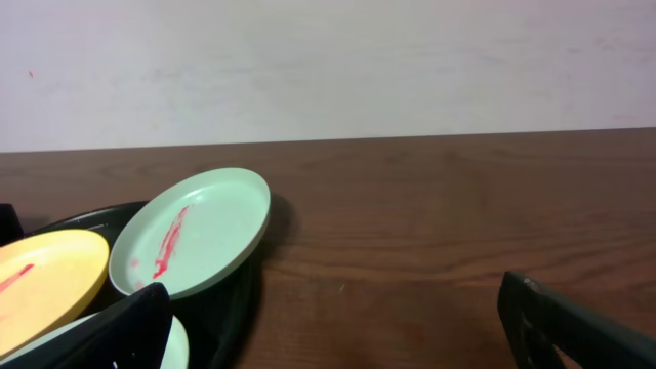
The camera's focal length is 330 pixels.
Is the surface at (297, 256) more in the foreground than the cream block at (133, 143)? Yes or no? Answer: I'd need a view that shows the cream block, and this one doesn't.
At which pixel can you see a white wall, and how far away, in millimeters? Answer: (328, 62), 541 mm
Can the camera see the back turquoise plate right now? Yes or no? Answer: yes
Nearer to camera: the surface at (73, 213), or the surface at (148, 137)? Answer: the surface at (73, 213)
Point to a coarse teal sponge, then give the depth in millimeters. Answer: I don't see any coarse teal sponge in this image.
